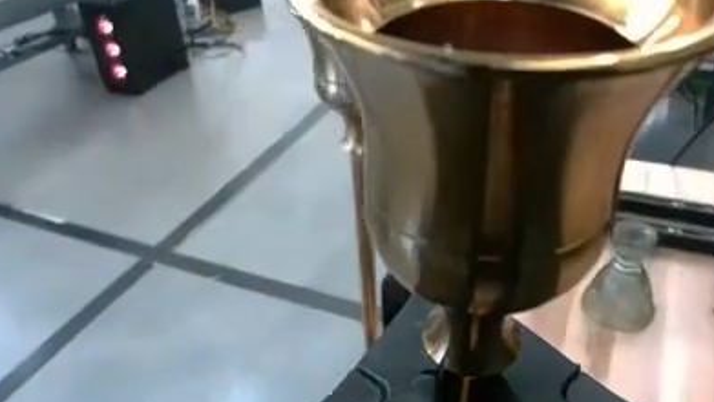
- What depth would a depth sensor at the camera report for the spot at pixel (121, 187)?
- Approximately 2.61 metres
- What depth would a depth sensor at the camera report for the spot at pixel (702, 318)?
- Approximately 0.55 metres
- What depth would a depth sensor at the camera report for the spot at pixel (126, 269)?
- Approximately 2.12 metres
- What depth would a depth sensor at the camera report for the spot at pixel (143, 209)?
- Approximately 2.45 metres
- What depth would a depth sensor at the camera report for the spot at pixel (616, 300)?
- Approximately 0.55 metres
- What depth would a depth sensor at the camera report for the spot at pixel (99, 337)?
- Approximately 1.84 metres
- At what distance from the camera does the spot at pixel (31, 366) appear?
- Approximately 1.76 metres
